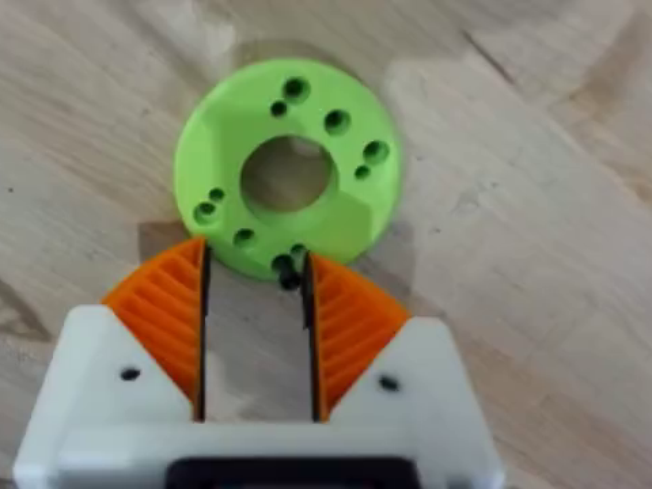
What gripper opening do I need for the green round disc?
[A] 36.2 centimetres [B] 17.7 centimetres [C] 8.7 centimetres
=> [C] 8.7 centimetres
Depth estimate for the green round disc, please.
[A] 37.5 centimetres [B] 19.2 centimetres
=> [B] 19.2 centimetres
